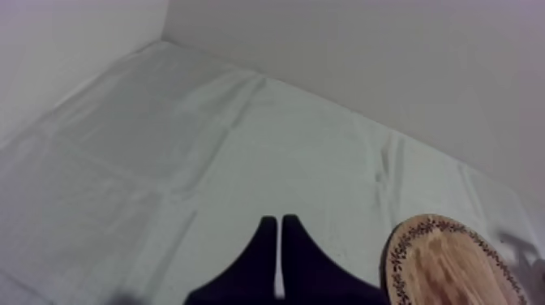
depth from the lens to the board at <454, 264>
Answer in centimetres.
Approximately 36.0 centimetres.
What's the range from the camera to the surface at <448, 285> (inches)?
It's about 12.8 inches away.
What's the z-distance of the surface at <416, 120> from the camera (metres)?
About 0.616 metres from the camera.
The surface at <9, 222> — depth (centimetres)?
About 25.0 centimetres from the camera.
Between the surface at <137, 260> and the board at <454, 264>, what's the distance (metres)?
They're about 0.395 metres apart.
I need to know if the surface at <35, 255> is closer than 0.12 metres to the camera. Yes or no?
no
